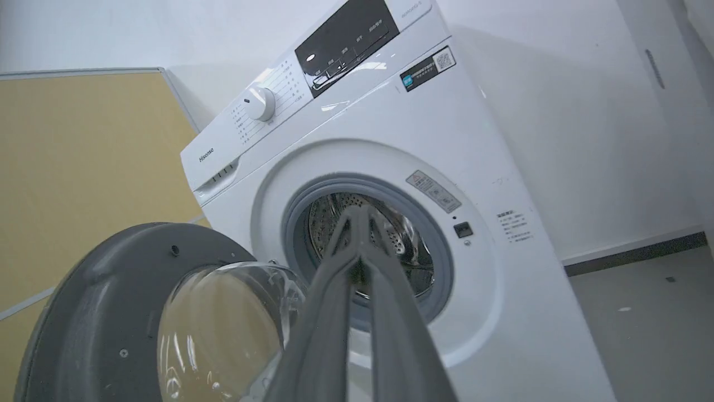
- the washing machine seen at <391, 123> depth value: 38.3 cm
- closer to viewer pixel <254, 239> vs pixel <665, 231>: pixel <254, 239>
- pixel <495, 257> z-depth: 40.4 cm
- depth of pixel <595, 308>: 70.3 cm
